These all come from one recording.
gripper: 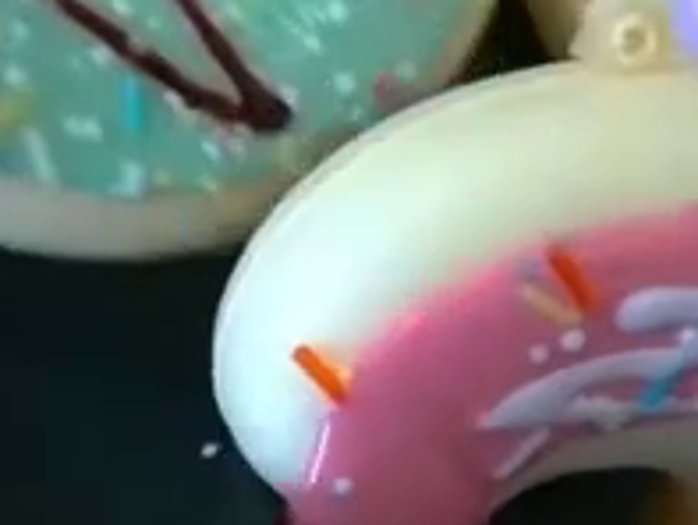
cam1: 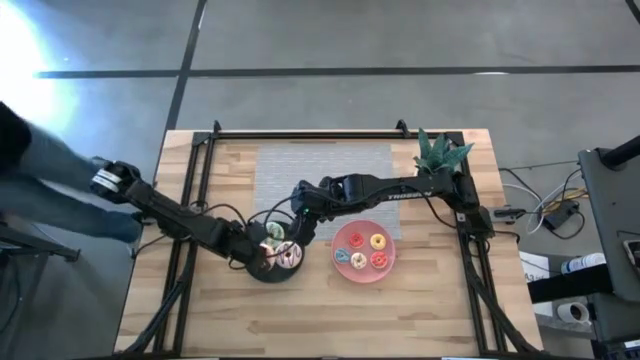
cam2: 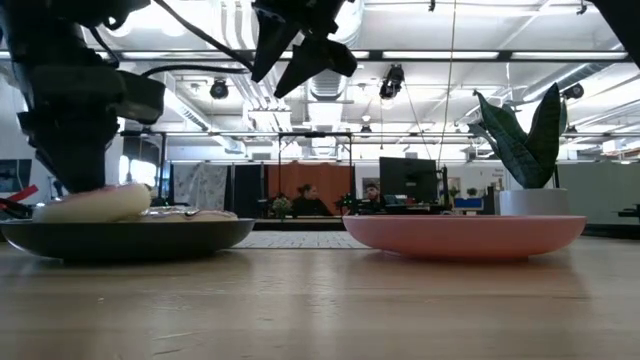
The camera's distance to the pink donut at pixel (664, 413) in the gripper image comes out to 3 inches.
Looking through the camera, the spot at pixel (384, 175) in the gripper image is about 3 inches away.
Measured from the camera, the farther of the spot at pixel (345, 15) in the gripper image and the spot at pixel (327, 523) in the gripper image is the spot at pixel (345, 15) in the gripper image.
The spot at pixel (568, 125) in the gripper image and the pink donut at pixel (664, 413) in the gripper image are 1 inch apart.
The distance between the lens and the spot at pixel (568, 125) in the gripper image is 3 inches.
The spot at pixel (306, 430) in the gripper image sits 3 inches from the camera.
